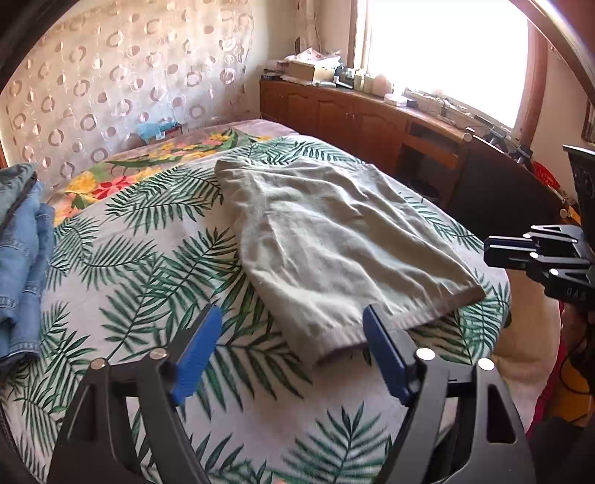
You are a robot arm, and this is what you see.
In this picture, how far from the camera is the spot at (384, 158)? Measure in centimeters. 121.1 cm
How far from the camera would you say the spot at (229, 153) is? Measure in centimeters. 36.1 cm
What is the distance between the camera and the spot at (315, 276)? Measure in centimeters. 18.2 cm
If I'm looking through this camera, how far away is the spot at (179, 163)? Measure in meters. 0.882 m
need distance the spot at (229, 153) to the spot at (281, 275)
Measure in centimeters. 28.1 cm
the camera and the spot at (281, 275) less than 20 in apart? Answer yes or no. yes
